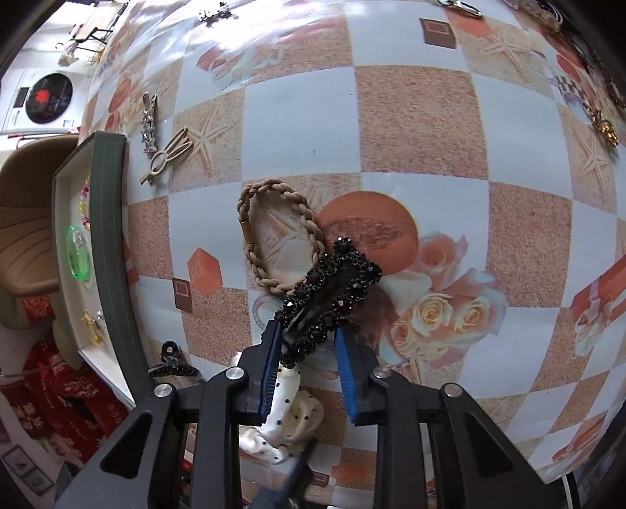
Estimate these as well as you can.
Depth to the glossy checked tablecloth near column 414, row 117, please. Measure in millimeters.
92 mm, roughly.
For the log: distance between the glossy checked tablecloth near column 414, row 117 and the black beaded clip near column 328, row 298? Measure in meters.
About 0.099 m apart.
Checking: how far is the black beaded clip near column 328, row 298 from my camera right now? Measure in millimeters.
Around 112 mm.
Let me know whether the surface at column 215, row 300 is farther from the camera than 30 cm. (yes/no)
No
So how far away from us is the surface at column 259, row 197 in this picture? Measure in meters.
About 0.126 m from the camera.
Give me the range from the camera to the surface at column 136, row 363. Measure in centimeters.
I'd say 19.3 cm.
